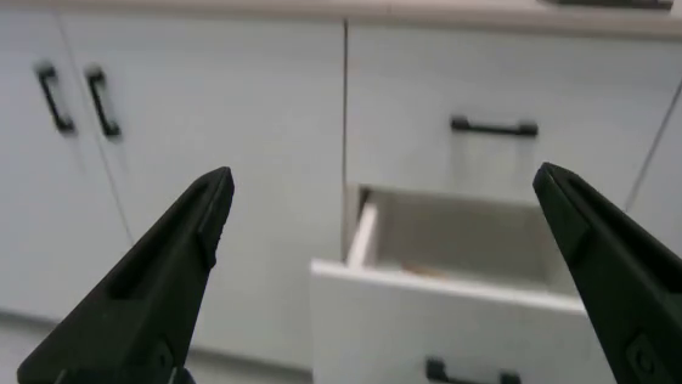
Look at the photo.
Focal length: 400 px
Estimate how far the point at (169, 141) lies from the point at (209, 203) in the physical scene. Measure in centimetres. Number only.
53.3
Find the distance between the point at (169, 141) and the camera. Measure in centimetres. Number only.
59.2
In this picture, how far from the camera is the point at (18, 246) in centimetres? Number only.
78.0
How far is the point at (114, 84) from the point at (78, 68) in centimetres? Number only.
5.5
